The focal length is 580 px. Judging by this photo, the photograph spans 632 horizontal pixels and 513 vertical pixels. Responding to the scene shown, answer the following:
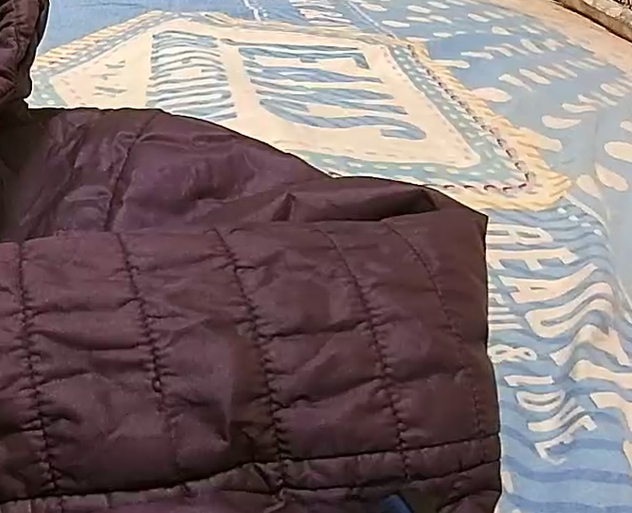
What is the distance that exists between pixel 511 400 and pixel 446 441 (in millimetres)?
69

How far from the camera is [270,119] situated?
33.7cm

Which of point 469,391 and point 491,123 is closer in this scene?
point 469,391

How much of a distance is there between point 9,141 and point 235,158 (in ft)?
0.297

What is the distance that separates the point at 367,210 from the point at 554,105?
358 mm

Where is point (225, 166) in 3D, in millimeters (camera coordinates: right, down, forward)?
(-33, -34, 215)

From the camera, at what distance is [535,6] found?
105.5 centimetres

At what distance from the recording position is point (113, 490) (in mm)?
107

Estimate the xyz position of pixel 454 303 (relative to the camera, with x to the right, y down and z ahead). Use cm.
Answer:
(3.5, 1.1, 14.5)

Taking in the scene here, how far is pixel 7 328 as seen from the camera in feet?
0.364

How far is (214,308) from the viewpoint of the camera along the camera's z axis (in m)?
0.126

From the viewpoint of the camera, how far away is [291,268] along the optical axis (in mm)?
137

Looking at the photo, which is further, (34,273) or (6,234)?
(6,234)

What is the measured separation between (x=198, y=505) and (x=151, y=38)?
1.436 ft

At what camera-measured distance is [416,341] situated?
134 mm

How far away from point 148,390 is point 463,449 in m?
0.073

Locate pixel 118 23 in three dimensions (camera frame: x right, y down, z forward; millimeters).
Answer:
(-173, -227, 497)

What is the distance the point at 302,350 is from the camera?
12.5 cm

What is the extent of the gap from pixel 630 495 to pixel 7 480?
17.8 cm

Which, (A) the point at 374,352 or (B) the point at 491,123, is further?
(B) the point at 491,123

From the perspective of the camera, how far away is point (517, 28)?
75.8 centimetres

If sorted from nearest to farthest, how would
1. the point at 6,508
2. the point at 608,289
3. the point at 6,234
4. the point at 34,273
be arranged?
the point at 6,508
the point at 34,273
the point at 6,234
the point at 608,289

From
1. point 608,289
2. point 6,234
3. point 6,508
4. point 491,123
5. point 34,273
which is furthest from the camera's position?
point 491,123
